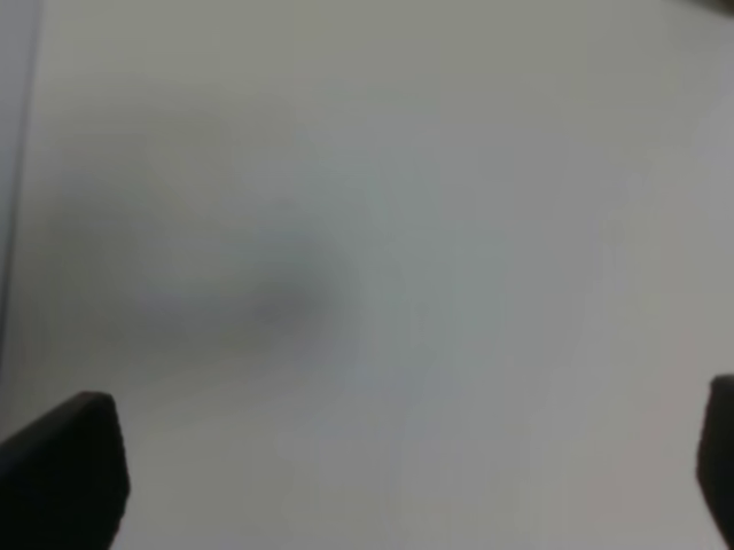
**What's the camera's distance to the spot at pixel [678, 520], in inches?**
9.9 in

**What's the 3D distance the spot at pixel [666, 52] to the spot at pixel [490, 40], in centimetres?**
7.8 cm

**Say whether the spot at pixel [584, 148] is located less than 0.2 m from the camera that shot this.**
No

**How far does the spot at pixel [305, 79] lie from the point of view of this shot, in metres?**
0.351 m

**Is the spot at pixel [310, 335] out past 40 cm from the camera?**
No

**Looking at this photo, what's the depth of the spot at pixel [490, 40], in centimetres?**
33.4 cm

